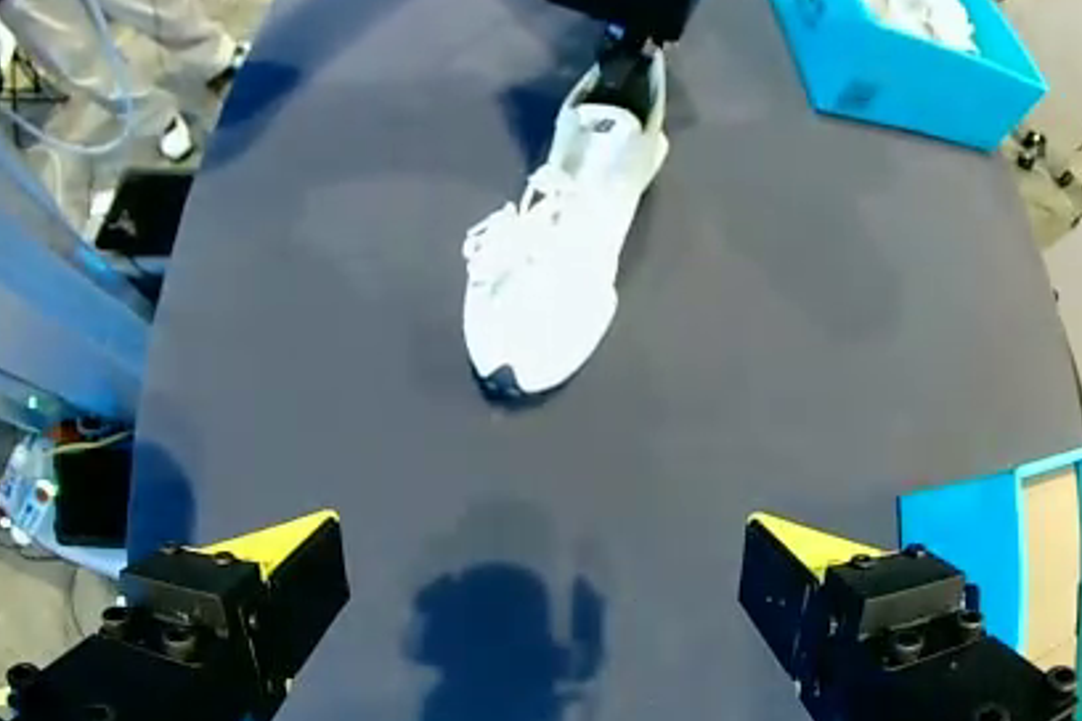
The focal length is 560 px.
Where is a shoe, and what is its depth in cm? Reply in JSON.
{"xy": [542, 258], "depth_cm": 37.7}
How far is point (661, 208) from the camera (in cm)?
47.5
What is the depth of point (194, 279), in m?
0.427
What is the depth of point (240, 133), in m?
0.485
